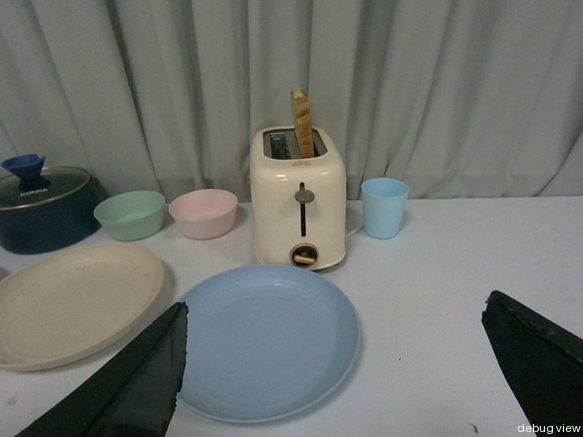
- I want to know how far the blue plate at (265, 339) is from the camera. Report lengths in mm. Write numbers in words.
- four hundred twenty millimetres
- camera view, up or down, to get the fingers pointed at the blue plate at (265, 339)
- down
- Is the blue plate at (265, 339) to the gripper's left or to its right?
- left
